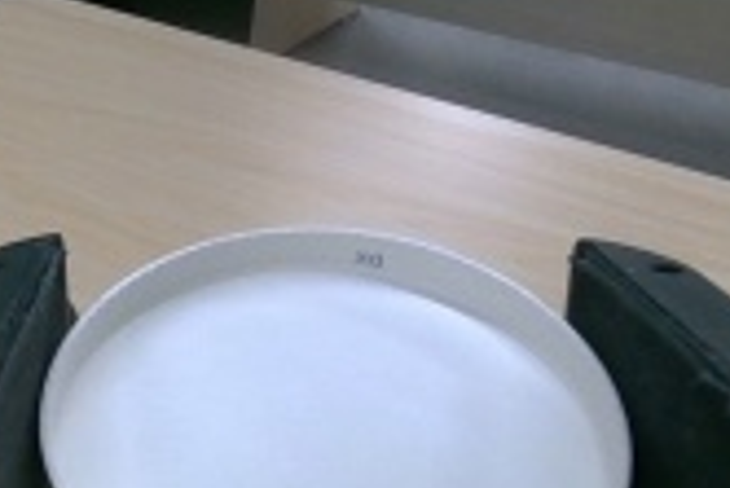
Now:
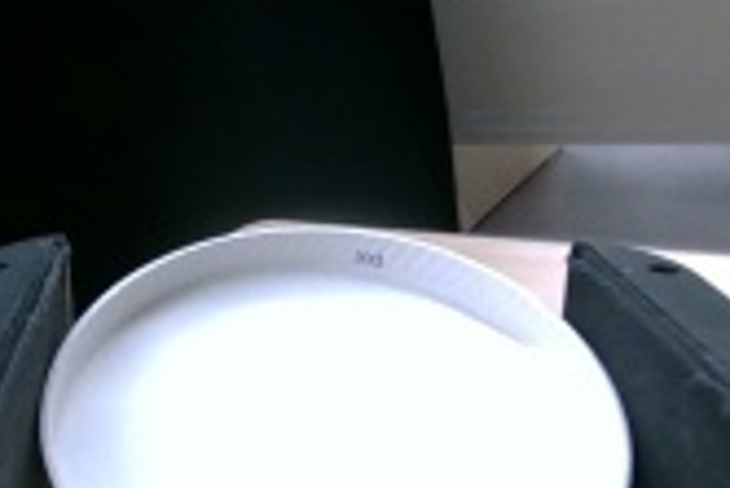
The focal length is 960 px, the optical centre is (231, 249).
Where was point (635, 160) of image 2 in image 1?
[427, 36]
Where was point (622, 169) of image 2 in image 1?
[412, 42]
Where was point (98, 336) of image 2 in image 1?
on the gripper
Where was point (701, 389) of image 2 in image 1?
on the gripper
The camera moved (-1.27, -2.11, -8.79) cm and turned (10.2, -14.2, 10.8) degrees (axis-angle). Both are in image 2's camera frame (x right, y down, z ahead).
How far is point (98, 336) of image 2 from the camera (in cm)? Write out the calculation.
In image 1: it moves with the camera, so can't triangulate
Depth ≈ 9.3 cm
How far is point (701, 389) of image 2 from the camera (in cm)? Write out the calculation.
In image 1: it moves with the camera, so can't triangulate
Depth ≈ 7.7 cm
